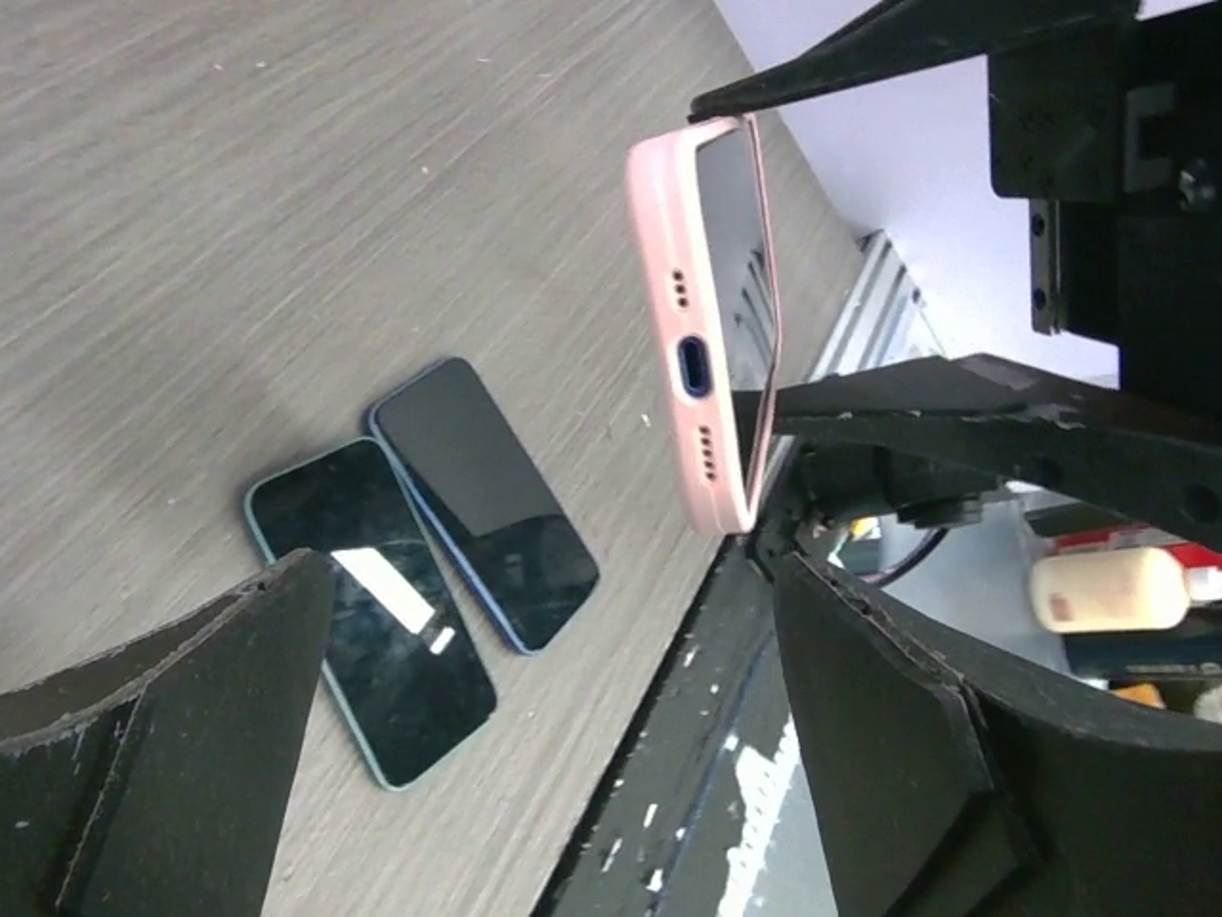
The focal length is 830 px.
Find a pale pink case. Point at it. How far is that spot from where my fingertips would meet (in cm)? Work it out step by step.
Where the fingertips would meet: pixel (560, 562), depth ≈ 14.9 cm
Pale pink case: pixel (665, 199), depth ≈ 13.3 cm
Ahead = object depth - fingertip depth = 13.3 - 14.9 = -1.6 cm
Right of the fingertips ≈ 1.7 cm
Down from the fingertips ≈ -6.0 cm
Total distance = √(ahead² + right² + down²) = √((-1.6)² + 1.7² + (-6.0)²) = 6.4 cm
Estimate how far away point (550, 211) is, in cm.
49.6
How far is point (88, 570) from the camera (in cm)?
29.9
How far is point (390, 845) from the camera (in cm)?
35.4
